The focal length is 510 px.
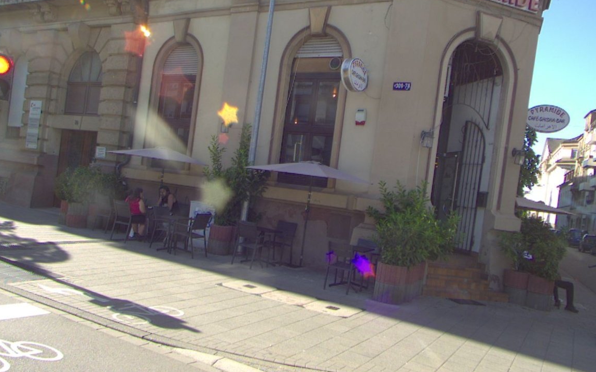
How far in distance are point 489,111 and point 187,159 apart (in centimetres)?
699

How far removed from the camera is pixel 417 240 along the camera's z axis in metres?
8.71

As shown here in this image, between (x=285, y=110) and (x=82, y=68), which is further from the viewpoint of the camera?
(x=82, y=68)

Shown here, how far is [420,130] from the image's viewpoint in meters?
10.0

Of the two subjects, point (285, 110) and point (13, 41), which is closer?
point (285, 110)

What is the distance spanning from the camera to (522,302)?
10.2m

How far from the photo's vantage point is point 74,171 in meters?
13.0

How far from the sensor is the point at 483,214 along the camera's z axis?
431 inches

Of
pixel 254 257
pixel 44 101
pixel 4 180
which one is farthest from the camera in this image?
pixel 4 180

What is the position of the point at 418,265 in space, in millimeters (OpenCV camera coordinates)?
(2017, 1277, 8662)

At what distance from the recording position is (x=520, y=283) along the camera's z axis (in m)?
10.3

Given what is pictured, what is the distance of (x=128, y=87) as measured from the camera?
14.1 metres

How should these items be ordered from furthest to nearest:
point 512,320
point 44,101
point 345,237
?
point 44,101 > point 345,237 > point 512,320

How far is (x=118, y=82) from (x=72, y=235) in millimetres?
4859

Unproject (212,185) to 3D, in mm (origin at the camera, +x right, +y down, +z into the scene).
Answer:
(-1960, -7, 11621)

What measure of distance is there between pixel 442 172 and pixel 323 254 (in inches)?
144

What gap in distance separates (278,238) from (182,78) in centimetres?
508

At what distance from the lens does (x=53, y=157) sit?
16.0 m

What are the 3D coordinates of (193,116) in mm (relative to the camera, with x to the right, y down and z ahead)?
(-2665, -1707, 12947)

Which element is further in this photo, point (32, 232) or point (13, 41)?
point (13, 41)

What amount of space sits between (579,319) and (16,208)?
15182mm

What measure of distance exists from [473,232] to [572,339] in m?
3.40

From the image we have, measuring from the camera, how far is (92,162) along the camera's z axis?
15.5 metres
